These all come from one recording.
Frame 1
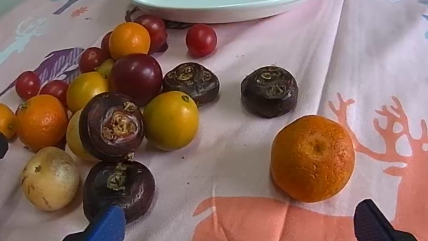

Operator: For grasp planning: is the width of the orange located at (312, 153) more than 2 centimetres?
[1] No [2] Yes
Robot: [2] Yes
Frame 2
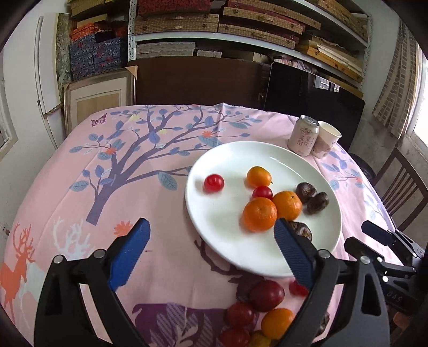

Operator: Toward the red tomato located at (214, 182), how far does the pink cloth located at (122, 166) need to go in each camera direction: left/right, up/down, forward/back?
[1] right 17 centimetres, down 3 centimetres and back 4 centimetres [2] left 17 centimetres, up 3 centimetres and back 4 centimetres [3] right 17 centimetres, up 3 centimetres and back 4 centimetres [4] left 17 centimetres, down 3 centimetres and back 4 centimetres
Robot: [1] right 17 centimetres, down 3 centimetres and back 4 centimetres
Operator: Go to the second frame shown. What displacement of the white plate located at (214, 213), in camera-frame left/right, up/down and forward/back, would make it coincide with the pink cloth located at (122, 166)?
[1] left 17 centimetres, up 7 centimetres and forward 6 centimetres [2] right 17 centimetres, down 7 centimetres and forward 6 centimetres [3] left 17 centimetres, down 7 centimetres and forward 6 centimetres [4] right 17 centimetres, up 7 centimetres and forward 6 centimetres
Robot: [1] left 17 centimetres, up 7 centimetres and forward 6 centimetres
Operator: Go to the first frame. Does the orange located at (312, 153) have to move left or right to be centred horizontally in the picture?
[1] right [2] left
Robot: [2] left
